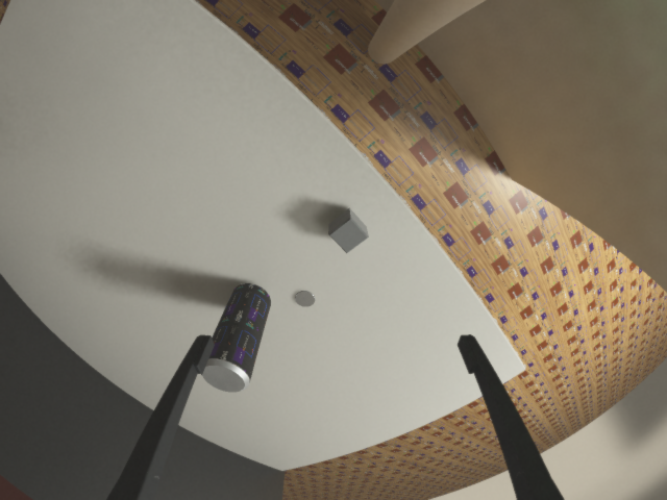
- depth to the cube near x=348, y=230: 288 mm.
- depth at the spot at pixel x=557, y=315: 1224 mm.
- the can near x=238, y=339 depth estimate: 270 mm.
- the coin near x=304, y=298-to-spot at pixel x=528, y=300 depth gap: 802 mm.
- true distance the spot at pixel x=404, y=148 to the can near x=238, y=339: 791 mm.
